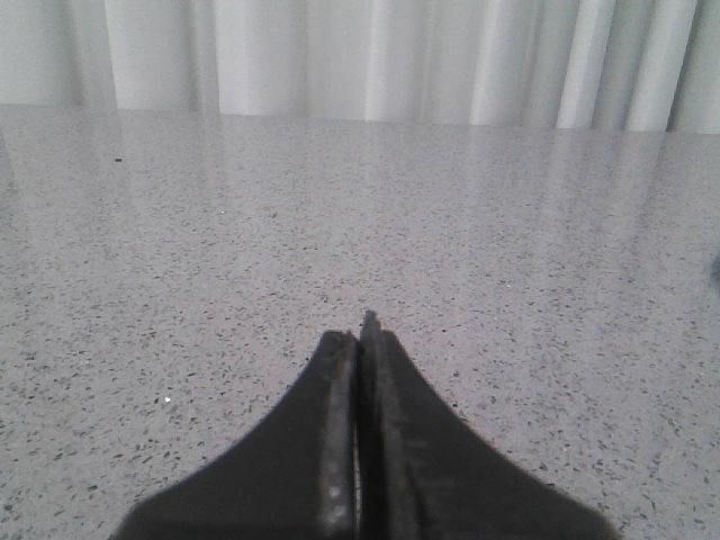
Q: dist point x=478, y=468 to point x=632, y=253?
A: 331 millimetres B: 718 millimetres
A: A
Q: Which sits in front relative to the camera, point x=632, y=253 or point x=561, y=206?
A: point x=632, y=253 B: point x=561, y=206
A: A
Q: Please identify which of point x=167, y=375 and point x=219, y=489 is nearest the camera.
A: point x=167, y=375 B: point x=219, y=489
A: B
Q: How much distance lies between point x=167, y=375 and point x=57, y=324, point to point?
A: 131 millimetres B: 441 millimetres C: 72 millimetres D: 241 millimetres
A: C
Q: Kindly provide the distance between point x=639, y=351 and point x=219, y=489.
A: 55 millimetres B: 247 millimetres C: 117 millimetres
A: B
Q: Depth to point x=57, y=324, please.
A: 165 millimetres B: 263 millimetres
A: B
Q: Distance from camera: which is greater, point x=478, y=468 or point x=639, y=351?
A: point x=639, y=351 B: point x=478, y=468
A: A
